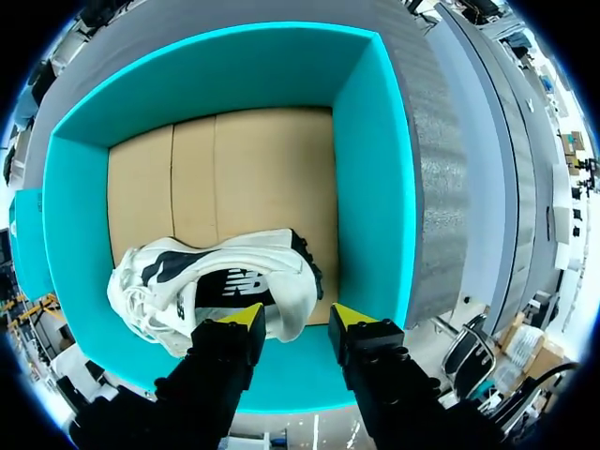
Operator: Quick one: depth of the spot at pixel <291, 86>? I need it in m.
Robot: about 0.164 m
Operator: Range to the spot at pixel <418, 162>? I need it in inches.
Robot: about 9.3 in
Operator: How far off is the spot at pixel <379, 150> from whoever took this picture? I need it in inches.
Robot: about 4.7 in
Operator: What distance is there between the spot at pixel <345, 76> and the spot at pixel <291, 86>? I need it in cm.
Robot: about 5.6 cm
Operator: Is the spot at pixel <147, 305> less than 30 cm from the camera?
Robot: yep
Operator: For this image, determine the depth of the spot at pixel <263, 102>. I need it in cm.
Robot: about 19.4 cm
